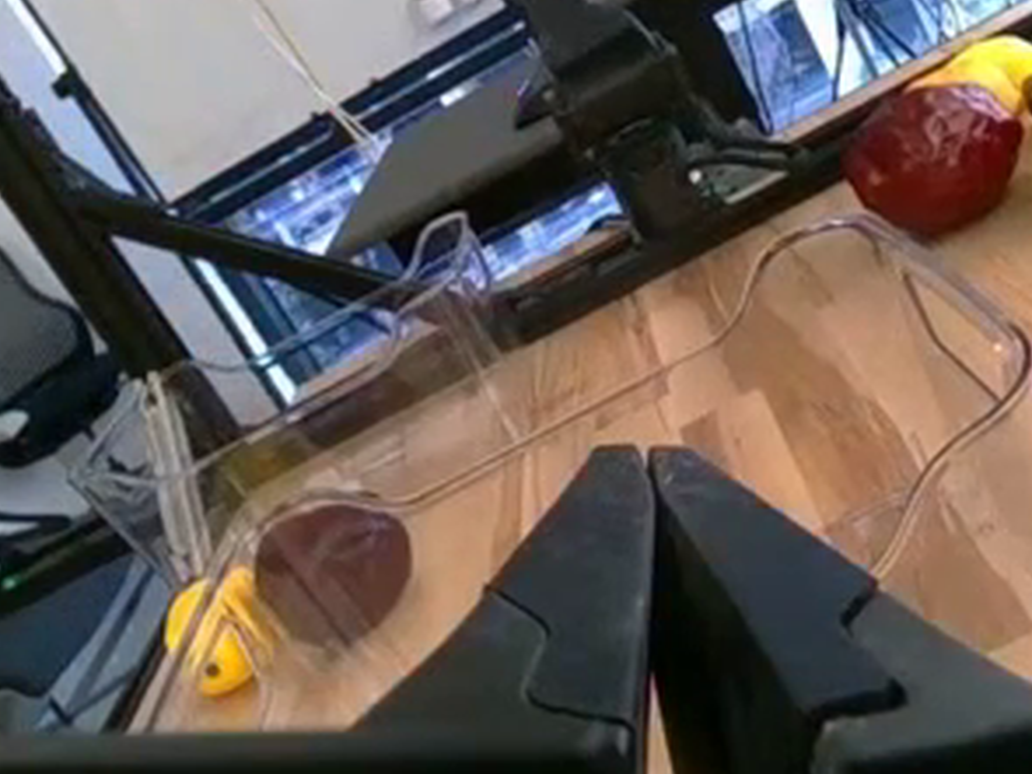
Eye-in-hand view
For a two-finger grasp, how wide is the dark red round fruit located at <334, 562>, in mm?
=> 70 millimeters
